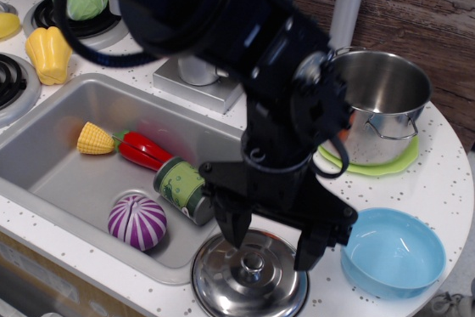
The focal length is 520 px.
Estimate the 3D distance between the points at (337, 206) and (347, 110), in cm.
7.0
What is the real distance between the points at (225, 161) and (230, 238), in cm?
6.0
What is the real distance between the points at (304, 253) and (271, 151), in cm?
9.2
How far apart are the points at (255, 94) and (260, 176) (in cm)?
5.5
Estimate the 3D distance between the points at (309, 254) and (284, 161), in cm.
8.7
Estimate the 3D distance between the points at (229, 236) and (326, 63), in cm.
17.1
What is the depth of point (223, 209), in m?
0.337
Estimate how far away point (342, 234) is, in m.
0.318
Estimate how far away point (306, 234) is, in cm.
32.0
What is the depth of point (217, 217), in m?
0.349
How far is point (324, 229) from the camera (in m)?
0.317
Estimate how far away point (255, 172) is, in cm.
29.7
